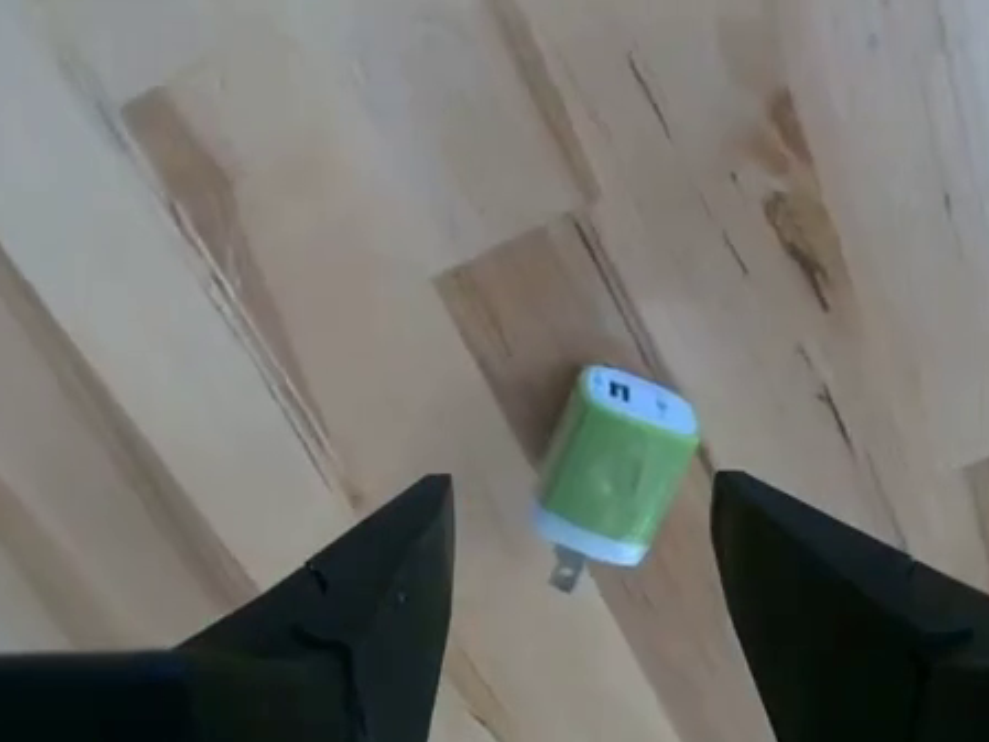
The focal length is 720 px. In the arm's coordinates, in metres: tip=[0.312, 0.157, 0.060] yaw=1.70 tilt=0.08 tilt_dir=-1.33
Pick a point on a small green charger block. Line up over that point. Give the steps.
Small green charger block: pixel (626, 441)
Where the gripper would land: (596, 376)
Gap right in the image ≈ 0.007 m
Gap up in the image ≈ -0.011 m
Image right, in the arm's axes = (cos(yaw), sin(yaw)) = (cos(1.70), sin(1.70)) = (-0.129, 0.992)
Image up, in the arm's axes = (-sin(yaw), cos(yaw)) = (-0.992, -0.129)
Move = gap right · image right + gap up · image up = 0.007 · (-0.129, 0.992) + (-0.011) · (-0.992, -0.129) = (0.010, 0.008) m
Goal = tip + move = (0.312, 0.157) + (0.010, 0.008) = (0.322, 0.165) m
Distance to move = √(0.010² + 0.008²) = 0.013 m
Already lined up (within 0.02 m)? 0.013 < 0.02, so yes
